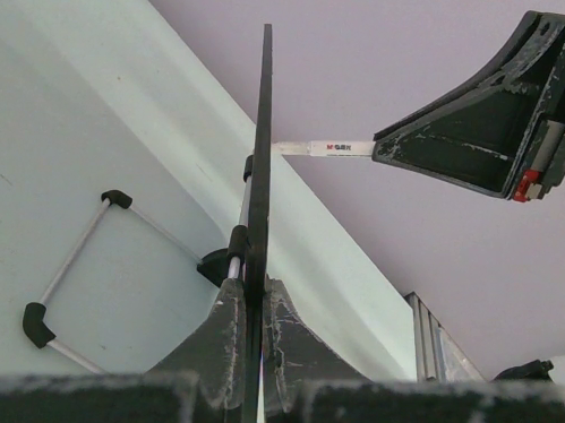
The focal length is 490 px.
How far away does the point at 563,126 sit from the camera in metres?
0.270

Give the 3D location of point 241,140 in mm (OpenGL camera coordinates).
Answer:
(-57, 98, -680)

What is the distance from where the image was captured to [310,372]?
0.078m

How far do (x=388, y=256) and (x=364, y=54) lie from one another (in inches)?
13.07

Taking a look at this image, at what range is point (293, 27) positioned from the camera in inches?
28.99

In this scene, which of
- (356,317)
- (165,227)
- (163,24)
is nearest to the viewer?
(165,227)

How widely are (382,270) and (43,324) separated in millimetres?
663

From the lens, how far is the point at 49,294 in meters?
0.281

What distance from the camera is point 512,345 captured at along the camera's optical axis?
33.79 inches

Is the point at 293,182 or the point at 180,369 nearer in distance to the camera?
the point at 180,369

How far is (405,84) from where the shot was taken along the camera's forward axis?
0.736m

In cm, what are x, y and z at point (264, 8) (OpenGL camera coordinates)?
(-2.8, 30.2, -73.4)

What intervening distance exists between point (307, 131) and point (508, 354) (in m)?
0.531

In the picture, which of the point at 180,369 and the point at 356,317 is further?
the point at 356,317

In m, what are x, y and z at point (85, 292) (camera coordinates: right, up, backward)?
(-0.127, -0.052, -0.307)

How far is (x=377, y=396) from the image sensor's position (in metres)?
0.034

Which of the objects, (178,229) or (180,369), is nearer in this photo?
(180,369)

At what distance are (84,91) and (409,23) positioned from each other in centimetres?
47.1

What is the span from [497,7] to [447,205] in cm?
29.2

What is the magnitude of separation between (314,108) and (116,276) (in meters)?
0.510

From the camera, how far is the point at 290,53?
0.751 m

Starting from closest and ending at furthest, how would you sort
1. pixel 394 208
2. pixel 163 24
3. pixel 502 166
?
1. pixel 502 166
2. pixel 163 24
3. pixel 394 208

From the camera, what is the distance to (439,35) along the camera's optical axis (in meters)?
0.705
